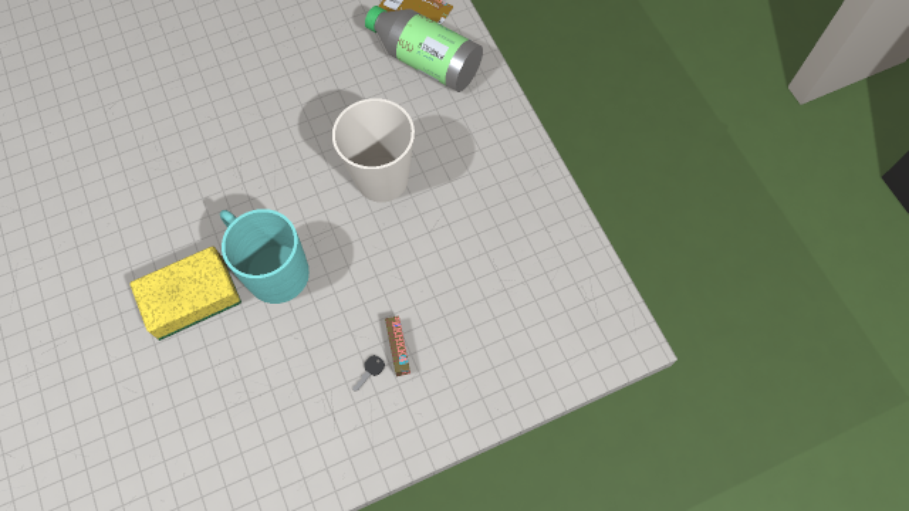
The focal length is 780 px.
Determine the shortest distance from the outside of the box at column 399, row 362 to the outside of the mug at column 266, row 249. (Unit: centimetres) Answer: 10 centimeters
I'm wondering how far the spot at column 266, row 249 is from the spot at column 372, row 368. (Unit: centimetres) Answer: 18 centimeters
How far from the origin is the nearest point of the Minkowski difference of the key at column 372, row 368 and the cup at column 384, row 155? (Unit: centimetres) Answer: 18 centimeters
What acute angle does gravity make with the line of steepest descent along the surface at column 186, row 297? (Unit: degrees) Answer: 90°
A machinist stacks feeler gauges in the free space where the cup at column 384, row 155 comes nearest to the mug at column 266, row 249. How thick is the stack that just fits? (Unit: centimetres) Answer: 8 centimeters
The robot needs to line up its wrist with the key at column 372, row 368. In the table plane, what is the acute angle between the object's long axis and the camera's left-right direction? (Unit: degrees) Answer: 52°
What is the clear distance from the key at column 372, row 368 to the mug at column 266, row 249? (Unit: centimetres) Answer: 11 centimeters
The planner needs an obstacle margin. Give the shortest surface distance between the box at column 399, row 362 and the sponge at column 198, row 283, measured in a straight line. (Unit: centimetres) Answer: 16 centimeters
